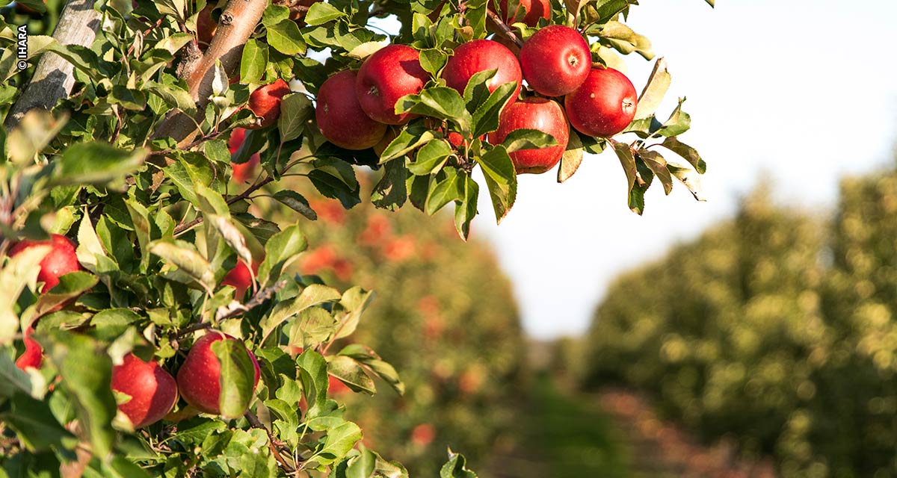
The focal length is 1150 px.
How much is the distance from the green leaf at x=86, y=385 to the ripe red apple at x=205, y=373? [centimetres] 20.5 cm.
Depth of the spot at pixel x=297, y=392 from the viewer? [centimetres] 110.9 cm.
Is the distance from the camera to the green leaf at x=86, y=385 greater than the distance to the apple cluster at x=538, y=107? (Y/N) N.
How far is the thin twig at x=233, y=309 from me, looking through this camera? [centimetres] 97.4 cm.
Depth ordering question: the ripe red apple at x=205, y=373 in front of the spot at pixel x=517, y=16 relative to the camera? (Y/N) Y.
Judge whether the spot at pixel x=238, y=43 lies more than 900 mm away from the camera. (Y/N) Y.
